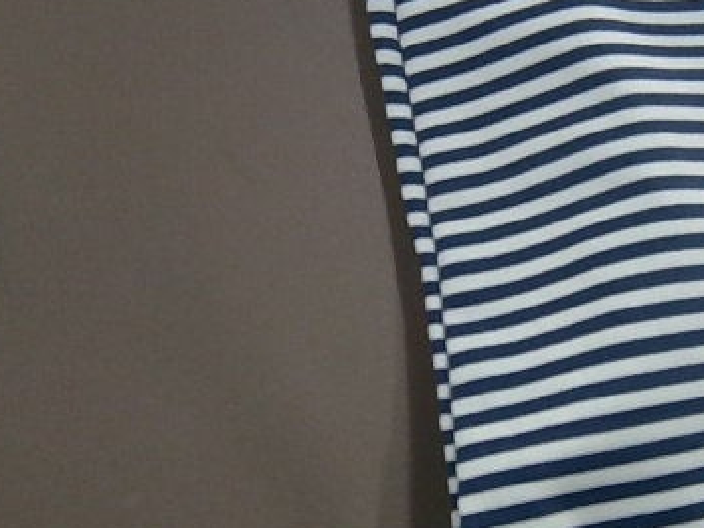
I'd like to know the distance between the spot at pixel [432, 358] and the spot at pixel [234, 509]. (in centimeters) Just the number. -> 4.7
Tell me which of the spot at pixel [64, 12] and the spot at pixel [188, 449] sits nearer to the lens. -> spot at pixel [188, 449]
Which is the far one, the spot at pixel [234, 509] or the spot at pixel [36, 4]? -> spot at pixel [36, 4]
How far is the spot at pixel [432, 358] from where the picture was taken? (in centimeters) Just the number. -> 18.1
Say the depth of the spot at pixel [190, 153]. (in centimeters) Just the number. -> 19.6
